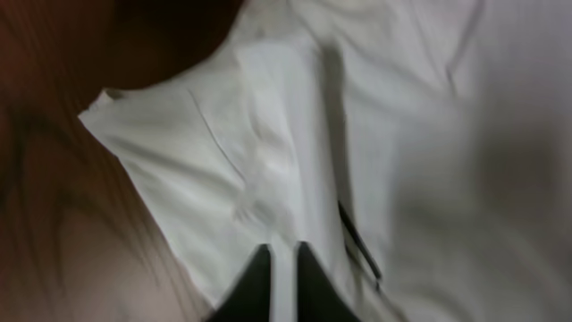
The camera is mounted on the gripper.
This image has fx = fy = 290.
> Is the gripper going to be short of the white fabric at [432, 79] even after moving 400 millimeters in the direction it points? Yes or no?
No
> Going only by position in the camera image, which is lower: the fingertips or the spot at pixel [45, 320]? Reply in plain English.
In the camera image, the spot at pixel [45, 320] appears lower than the fingertips.
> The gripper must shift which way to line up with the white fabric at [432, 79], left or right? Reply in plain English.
From the hand's current position, the white fabric at [432, 79] is to the right.
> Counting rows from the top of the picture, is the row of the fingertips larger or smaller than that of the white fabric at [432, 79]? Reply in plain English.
The row number is larger for the fingertips.
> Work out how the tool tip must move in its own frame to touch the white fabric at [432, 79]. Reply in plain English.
The fingertips will meet the white fabric at [432, 79] after a gripper-frame move of 124 millimeters right, 32 millimeters up and 178 millimeters forward.
